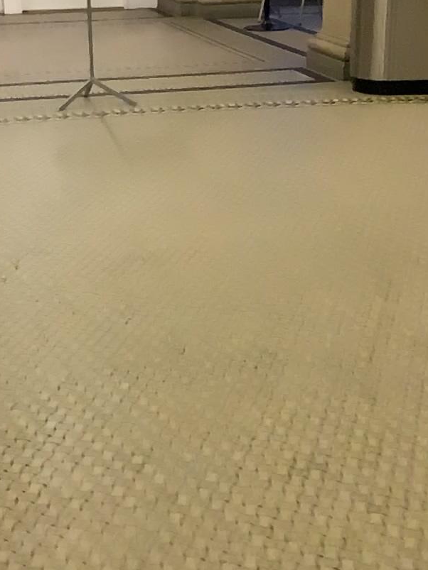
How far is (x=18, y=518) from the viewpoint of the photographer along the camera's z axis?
2562 mm

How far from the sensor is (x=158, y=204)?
484 centimetres

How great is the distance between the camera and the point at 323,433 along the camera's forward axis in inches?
116

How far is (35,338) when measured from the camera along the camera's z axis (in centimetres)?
351

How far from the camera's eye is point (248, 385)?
10.5 ft

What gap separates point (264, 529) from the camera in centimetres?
253

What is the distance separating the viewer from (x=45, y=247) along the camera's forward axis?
431cm

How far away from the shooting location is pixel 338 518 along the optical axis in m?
2.57
